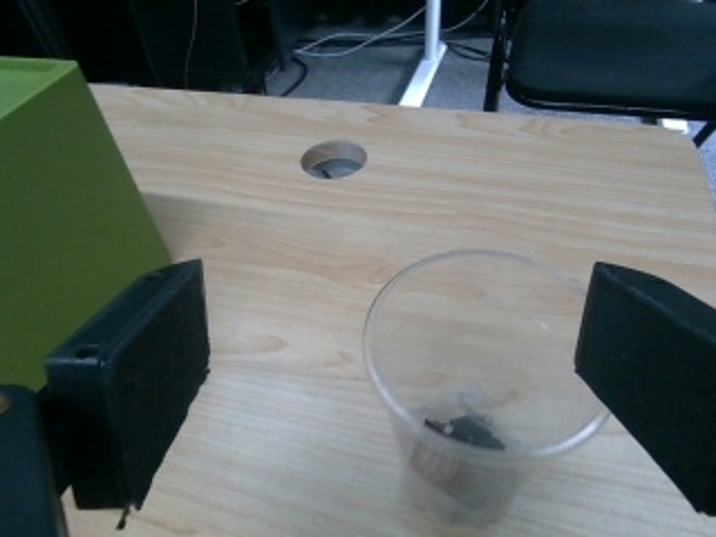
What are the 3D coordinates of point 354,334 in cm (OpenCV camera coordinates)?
(-0.2, 3.5, 25.5)

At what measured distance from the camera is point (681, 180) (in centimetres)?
32.2

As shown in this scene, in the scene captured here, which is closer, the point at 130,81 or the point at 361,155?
the point at 361,155

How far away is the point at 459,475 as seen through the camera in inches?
5.64

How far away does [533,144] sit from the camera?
359 millimetres

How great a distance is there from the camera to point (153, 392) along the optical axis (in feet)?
0.238

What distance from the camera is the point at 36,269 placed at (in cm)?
20.3

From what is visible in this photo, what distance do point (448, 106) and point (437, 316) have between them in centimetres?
146.8

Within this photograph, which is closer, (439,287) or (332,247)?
(439,287)

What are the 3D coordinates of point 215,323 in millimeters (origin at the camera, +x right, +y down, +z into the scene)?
(-79, 30, 267)

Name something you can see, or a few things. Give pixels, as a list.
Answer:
- clear plastic cup [479, 325]

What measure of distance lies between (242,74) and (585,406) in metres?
1.649

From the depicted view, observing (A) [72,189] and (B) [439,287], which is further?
(A) [72,189]

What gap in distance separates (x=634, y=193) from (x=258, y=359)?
0.256m

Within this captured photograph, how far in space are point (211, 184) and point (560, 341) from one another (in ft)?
0.904

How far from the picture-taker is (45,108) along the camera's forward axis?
19.5 cm

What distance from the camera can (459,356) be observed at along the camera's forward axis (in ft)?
0.591

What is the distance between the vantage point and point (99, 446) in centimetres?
6.4
